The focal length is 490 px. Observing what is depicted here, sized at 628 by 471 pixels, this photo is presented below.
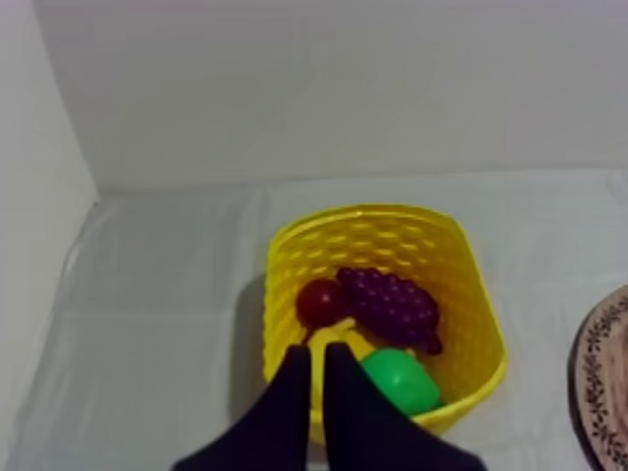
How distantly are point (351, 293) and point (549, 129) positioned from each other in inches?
15.83

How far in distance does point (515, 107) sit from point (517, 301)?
0.906 feet

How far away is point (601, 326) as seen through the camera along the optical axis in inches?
18.28

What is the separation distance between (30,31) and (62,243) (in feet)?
0.929

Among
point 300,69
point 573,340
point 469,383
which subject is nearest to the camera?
point 469,383

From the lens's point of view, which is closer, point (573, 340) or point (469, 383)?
point (469, 383)

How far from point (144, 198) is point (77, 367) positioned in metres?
0.288

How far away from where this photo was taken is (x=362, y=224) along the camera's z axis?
0.497 metres

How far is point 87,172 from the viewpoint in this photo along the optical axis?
0.664 m

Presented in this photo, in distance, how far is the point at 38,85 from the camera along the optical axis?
0.523m

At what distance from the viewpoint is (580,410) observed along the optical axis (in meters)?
0.398

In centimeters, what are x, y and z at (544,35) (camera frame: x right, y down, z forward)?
(30.1, -26.1, 54.2)

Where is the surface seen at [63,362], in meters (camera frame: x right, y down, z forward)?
(-0.294, 0.149, 0.501)

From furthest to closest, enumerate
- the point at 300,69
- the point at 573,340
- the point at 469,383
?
the point at 300,69
the point at 573,340
the point at 469,383

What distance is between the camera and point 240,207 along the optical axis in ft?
2.167

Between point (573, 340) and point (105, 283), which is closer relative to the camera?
point (573, 340)

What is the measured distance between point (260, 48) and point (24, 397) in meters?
0.501

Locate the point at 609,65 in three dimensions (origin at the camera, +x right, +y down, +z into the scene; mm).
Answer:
(418, -240, 561)

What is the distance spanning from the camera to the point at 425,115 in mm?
628

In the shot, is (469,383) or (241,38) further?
(241,38)

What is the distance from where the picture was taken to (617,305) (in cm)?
48.1

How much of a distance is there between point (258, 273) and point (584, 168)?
52.7cm

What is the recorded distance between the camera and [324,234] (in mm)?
496
